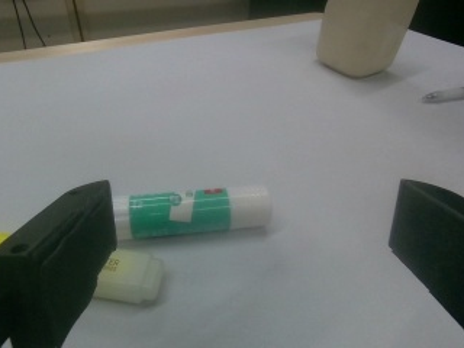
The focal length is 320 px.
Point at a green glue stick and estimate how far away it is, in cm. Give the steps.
Position in the image: (164, 213)
Edges: (190, 190), (194, 233)
Apparent size = sqrt((194 - 190)^2 + (233 - 190)^2) = 43 px
Physical size ≈ 2.5 cm
Distance from the camera = focal length * physical size / apparent size = 320 * 2.5 / 43 = 18.6 cm
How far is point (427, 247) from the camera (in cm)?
7.9
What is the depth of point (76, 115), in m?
0.287
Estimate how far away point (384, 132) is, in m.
0.297
